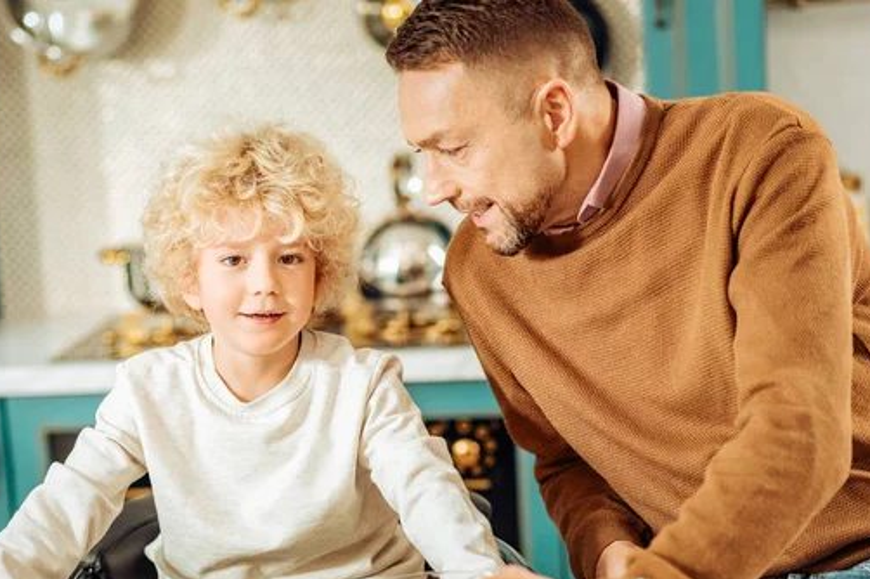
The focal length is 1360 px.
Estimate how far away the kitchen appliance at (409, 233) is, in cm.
287.9
